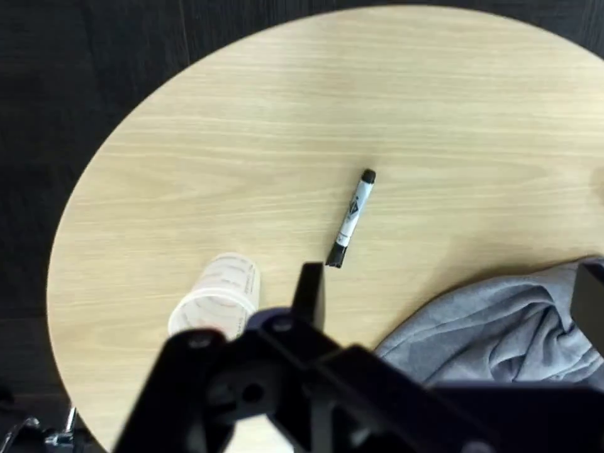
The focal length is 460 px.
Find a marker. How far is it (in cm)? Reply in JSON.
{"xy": [369, 175], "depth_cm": 52.7}
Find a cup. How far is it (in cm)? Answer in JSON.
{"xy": [218, 306], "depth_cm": 50.8}
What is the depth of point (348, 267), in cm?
59.2
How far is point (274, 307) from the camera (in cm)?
61.0
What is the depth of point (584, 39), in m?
1.17
